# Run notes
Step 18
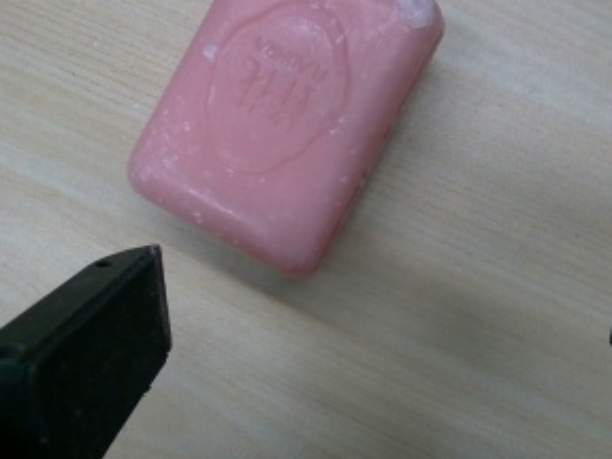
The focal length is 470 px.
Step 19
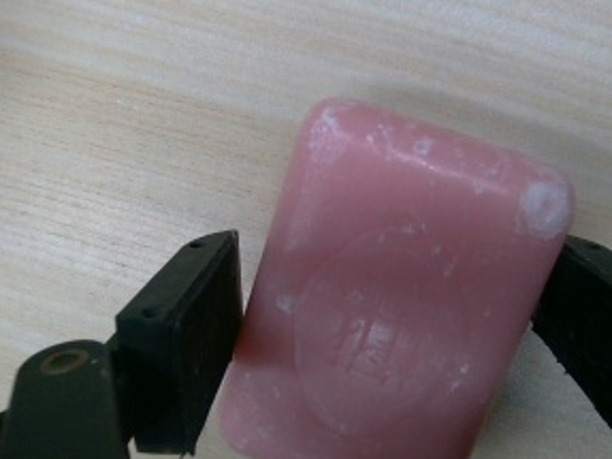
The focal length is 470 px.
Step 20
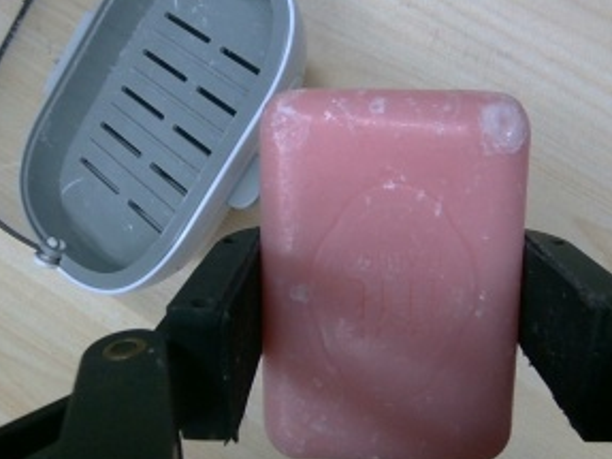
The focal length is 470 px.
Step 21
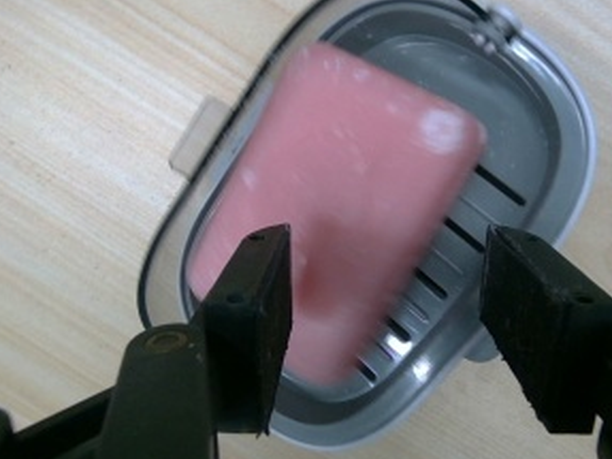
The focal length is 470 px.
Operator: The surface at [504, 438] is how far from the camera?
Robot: 18.0 cm
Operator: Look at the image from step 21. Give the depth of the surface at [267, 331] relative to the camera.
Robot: 7.7 cm
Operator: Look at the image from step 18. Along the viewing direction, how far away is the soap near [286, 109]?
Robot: 10.8 cm
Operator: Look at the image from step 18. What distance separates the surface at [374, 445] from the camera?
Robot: 13.3 cm
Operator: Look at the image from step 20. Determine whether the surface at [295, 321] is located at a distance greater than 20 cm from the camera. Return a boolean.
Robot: false
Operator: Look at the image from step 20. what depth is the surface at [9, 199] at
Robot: 17.9 cm
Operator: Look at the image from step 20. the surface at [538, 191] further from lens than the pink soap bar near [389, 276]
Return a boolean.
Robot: true
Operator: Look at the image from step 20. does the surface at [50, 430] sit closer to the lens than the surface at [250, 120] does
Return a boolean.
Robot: true
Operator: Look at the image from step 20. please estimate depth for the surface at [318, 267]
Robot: 8.4 cm
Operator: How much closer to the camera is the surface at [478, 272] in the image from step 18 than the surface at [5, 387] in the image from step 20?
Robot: 11.0 cm
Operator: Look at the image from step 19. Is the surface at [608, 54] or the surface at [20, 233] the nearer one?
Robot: the surface at [608, 54]
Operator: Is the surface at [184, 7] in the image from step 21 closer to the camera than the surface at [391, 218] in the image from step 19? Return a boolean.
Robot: false
